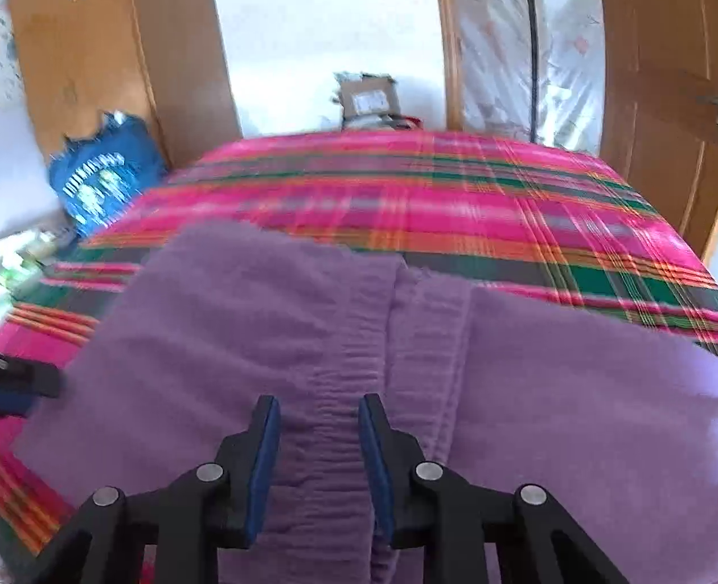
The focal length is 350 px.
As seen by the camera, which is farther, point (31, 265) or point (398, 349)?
point (31, 265)

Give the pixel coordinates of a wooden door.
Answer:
[665,84]

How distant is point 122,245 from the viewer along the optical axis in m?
0.339

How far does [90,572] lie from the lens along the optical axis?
0.032m

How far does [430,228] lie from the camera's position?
0.304 metres

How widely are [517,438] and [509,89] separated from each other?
1.755 meters

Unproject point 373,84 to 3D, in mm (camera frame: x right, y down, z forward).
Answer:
(75, -806, 1186)

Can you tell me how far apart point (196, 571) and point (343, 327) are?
0.404ft

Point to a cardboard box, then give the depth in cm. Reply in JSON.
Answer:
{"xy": [369, 96], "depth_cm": 119.6}

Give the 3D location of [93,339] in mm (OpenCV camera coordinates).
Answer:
(-160, 27, 166)

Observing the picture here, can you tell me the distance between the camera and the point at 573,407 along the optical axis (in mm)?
137

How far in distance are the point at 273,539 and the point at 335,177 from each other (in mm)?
400

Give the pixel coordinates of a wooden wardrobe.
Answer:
(95,44)

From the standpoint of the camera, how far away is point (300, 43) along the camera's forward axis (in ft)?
3.918

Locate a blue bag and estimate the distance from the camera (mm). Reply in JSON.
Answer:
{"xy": [107, 181], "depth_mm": 654}

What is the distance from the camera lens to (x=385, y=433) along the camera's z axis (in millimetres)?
94

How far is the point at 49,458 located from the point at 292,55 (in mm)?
1579

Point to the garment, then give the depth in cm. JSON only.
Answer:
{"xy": [579, 404], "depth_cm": 13.7}

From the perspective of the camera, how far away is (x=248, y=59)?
1.261 meters

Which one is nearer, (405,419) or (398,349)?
(405,419)

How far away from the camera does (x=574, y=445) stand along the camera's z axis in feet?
0.397

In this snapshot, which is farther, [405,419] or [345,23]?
[345,23]
